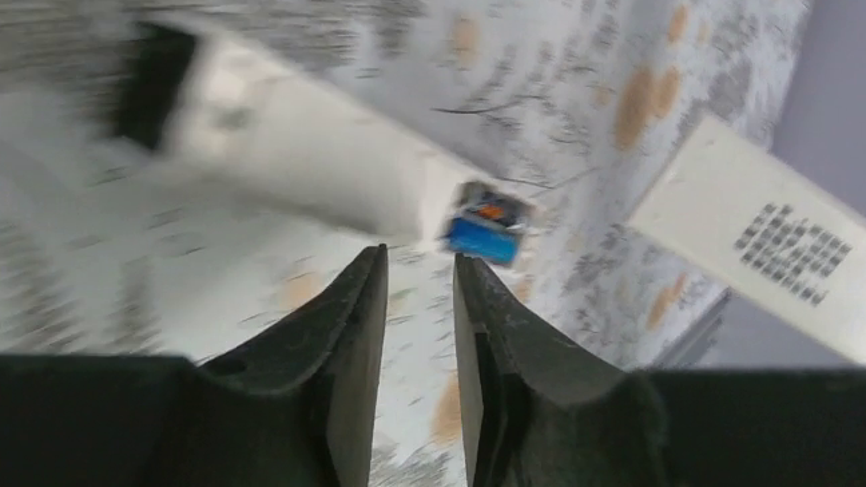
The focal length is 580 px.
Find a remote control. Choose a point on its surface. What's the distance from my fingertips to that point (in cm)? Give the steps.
Where the fingertips would meet: at (423, 270), depth ≈ 14.9 cm
Remote control: at (305, 138), depth ≈ 12.7 cm
Ahead = object depth - fingertip depth = 12.7 - 14.9 = -2.2 cm
Right of the fingertips ≈ -2.6 cm
Down from the fingertips ≈ -3.2 cm
Straight-line distance = √(ahead² + right² + down²) = √((-2.2)² + (-2.6)² + (-3.2)²) = 4.7 cm
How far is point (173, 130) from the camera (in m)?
0.10
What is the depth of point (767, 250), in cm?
12.3
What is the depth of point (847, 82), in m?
0.56
